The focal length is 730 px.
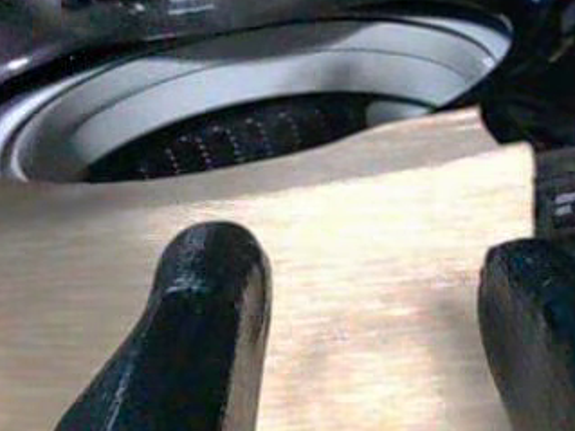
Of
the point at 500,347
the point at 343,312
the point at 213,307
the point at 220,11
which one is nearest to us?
the point at 213,307

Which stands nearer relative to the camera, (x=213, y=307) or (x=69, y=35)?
(x=213, y=307)

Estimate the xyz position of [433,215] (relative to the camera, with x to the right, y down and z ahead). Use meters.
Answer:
(0.066, 0.000, 0.325)

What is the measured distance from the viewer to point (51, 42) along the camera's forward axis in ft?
2.200

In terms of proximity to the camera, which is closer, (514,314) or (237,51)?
(514,314)

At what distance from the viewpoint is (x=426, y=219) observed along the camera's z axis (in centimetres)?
32.5

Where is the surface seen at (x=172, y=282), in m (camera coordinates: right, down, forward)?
(-0.013, 0.008, 0.083)

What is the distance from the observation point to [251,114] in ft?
2.563

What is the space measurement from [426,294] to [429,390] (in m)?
0.054

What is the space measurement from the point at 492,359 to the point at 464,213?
22.6 centimetres

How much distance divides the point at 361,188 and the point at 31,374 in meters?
0.185

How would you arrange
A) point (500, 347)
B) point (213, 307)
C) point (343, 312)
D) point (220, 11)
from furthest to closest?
point (220, 11) → point (343, 312) → point (500, 347) → point (213, 307)

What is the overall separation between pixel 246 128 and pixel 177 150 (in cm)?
7.6

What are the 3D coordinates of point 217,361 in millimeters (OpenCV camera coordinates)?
(-7, 14, 70)

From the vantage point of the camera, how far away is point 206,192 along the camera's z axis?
0.344 metres

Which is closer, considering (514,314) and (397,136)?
(514,314)

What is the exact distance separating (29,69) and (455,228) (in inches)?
18.73

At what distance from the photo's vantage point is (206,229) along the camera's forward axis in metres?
0.096

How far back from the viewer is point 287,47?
737mm

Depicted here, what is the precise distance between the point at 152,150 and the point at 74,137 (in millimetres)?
86

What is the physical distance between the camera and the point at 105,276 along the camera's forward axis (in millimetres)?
338

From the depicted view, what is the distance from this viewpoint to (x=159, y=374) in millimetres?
68

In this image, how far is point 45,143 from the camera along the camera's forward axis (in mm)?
670
